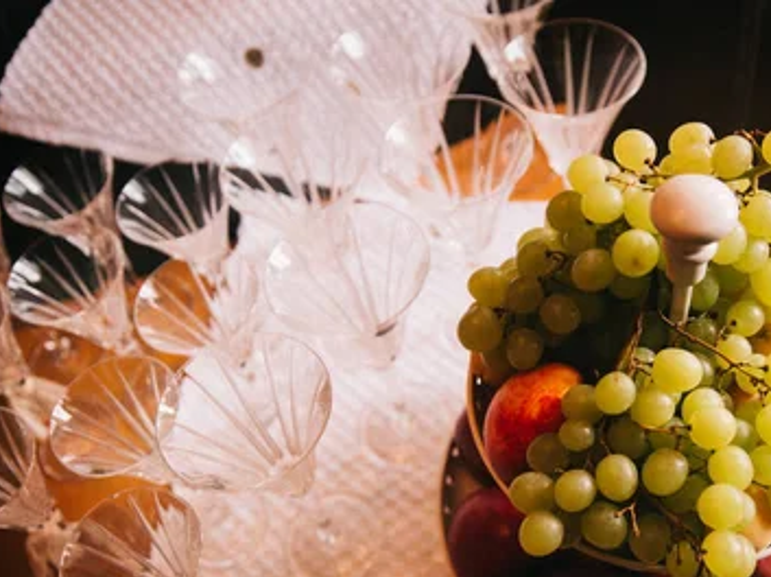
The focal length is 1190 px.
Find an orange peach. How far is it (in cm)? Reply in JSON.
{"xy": [525, 416], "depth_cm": 60.9}
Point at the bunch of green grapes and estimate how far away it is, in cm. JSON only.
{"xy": [669, 377], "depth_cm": 56.2}
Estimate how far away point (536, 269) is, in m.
0.620
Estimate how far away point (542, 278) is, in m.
0.623
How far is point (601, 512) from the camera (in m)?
0.582
